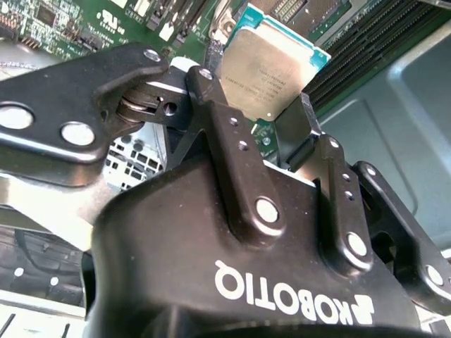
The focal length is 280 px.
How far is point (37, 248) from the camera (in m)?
0.266
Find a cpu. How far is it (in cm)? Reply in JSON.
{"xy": [271, 60], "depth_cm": 12.3}
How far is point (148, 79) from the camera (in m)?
0.091
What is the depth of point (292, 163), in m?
0.122
